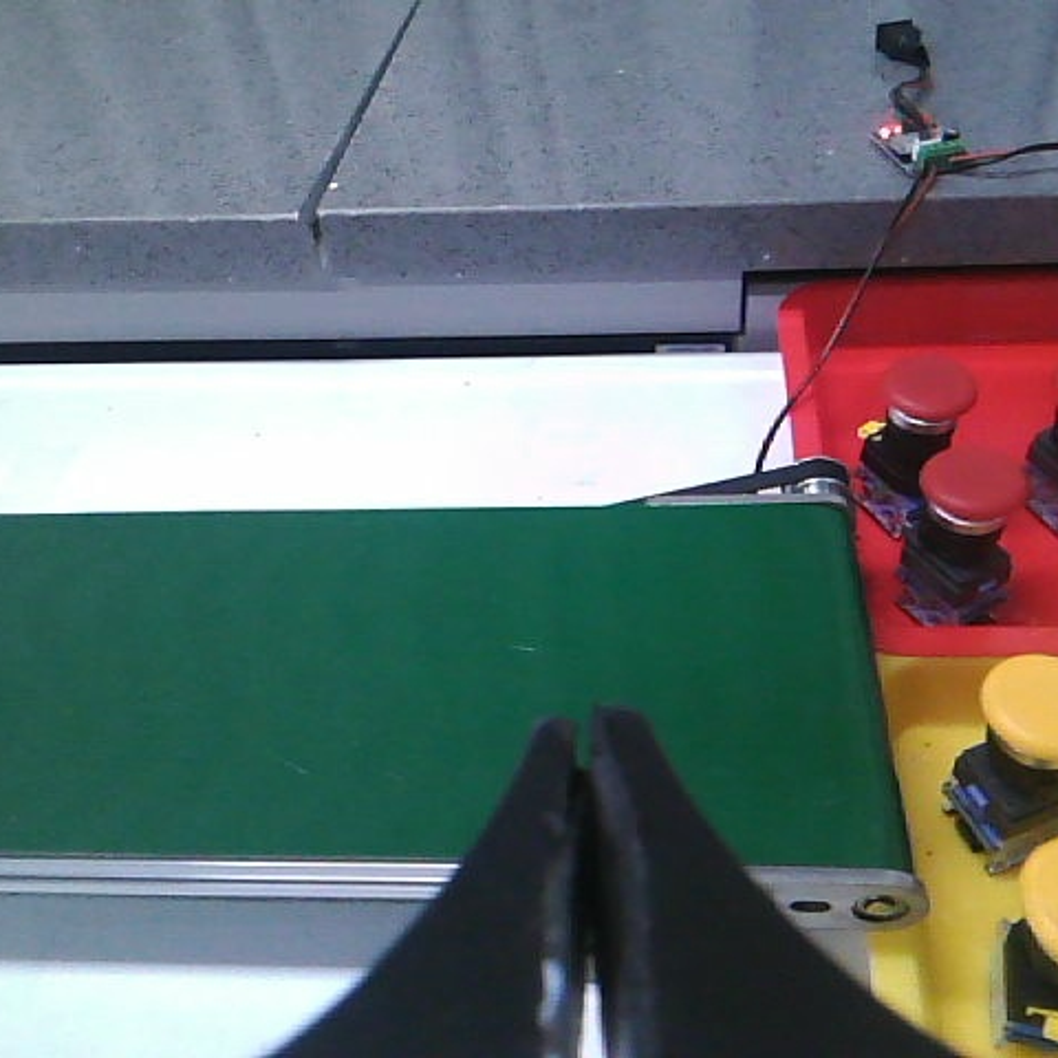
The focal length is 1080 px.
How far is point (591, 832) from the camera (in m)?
0.094
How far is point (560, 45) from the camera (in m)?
0.683
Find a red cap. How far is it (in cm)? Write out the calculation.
Location: (929, 386)
Endpoints: (884, 389), (975, 389)
Span in the image = 975 - 884 = 91 px
Physical span ~ 3.6 cm
Depth = focal length * physical span / span in the image = 1080 * 3.6 / 91 = 42.7 cm
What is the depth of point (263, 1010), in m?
0.361
